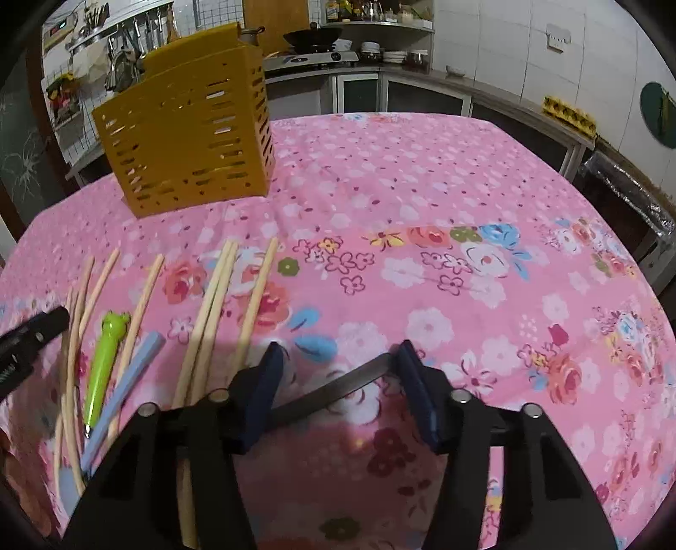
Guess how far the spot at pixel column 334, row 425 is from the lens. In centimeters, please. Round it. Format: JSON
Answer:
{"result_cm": 10}
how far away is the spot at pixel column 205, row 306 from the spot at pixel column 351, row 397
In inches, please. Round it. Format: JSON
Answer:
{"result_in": 4}
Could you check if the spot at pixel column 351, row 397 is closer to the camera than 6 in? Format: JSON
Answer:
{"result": true}
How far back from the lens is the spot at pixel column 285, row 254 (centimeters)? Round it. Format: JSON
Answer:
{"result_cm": 16}
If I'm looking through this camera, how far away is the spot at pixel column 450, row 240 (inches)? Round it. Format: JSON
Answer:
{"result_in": 7}
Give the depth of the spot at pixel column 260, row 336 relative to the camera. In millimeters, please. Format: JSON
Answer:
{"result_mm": 128}
